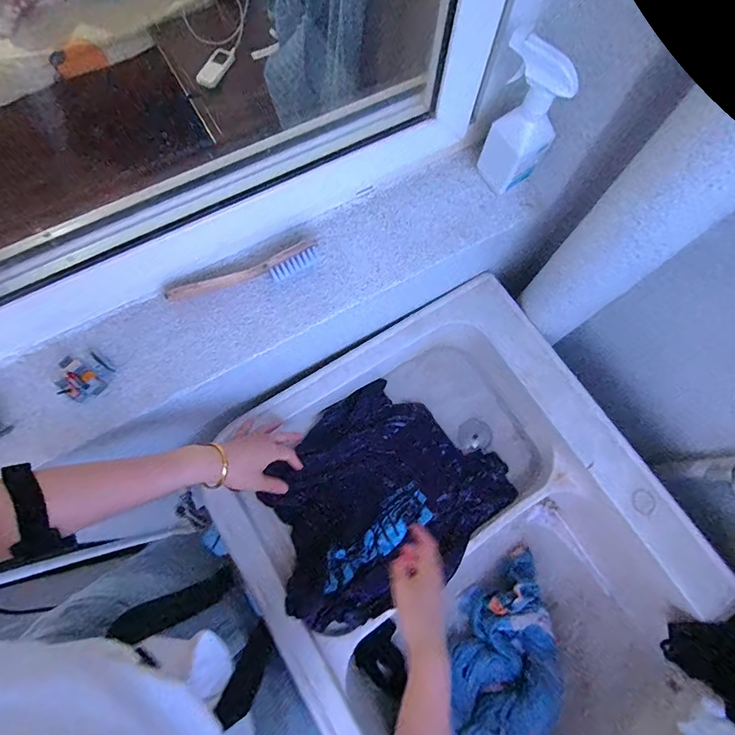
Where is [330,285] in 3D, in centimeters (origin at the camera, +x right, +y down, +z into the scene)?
(-5.2, -11.3, 58.0)

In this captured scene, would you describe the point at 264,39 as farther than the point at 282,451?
Yes

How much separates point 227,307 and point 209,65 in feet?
3.343

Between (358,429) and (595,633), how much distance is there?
57.0 cm

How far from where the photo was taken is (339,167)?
1.731 feet

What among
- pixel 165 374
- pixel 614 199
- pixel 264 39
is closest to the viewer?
pixel 614 199

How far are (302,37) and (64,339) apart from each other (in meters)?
0.737

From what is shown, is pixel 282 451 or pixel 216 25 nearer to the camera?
pixel 282 451

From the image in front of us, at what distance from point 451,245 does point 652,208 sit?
0.807 feet

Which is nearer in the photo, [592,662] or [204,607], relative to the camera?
[204,607]

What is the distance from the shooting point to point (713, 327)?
0.584 metres

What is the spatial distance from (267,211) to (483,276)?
39.1 cm

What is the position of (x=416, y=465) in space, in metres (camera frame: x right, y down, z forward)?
(0.086, 0.169, 0.725)

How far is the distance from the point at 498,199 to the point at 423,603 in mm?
552

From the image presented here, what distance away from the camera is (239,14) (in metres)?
1.256

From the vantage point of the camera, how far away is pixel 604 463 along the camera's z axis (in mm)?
644

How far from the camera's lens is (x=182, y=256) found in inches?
20.15

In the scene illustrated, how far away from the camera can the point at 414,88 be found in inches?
21.05

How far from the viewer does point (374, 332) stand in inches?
27.82

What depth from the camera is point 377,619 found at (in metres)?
0.606

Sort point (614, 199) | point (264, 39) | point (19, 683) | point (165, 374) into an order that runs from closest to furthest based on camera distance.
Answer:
point (19, 683) → point (614, 199) → point (165, 374) → point (264, 39)

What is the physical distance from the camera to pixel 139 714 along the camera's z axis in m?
0.284

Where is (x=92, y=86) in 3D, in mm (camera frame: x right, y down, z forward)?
(-840, -856, 1275)
